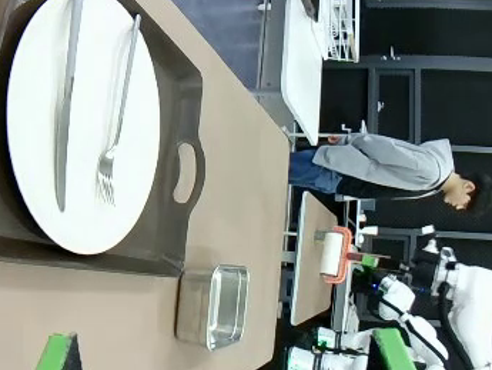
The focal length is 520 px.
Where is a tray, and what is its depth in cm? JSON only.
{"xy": [2, 229], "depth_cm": 39.9}
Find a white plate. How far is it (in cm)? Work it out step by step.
Pixel: (91, 227)
Edges: (83, 3), (83, 253)
Apparent size = 253 − 3 = 250 px
True size ≈ 23.7 cm
Distance from the camera = focal length × true size ÷ apparent size = 520 × 23.7 ÷ 250 = 49.3 cm
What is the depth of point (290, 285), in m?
2.239
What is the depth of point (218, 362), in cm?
91.8
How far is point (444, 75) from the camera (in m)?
4.230
